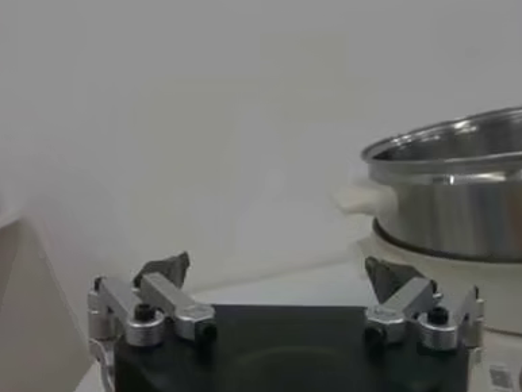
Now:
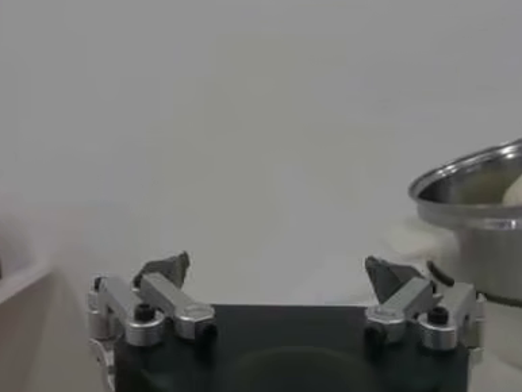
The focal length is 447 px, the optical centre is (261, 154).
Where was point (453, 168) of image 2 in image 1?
[409, 138]
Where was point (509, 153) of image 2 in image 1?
[462, 128]
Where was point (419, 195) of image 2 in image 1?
[372, 158]
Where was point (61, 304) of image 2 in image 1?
[28, 254]
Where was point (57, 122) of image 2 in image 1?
[32, 72]
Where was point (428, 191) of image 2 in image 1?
[381, 155]
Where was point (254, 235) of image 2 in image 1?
[223, 198]
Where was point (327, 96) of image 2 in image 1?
[303, 65]
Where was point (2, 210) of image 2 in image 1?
out of view
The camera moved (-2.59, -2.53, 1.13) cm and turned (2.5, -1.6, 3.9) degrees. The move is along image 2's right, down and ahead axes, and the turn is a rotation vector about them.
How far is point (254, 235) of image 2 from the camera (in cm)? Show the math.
Match in image 1: (223, 198)
Lens distortion: small
Without the rotation = (223, 198) rotated by (-2.5, 1.6, -3.9) degrees = (239, 220)
Disparity in x = 239 - 254 = -15 px
Pixels from centre = 239 - 261 = -22 px
Depth = (focal length · move right - pixels from centre · move ahead) / disparity = (447 · (-2.59) - (-22) · 1.13) / (-15) = (-1157.73 - (-24.86)) / (-15) = -1132.87 / (-15) = 75.5 cm
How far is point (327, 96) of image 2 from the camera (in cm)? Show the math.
Match in image 1: (303, 65)
Lens distortion: small
Without the rotation = (303, 65) rotated by (-2.5, 1.6, -3.9) degrees = (310, 82)
Disparity in x = 310 - 327 = -17 px
Pixels from centre = 310 - 261 = 49 px
Depth = (focal length · move right - pixels from centre · move ahead) / disparity = (447 · (-2.59) - 49 · 1.13) / (-17) = (-1157.73 - 55.37) / (-17) = -1213.1 / (-17) = 71.4 cm
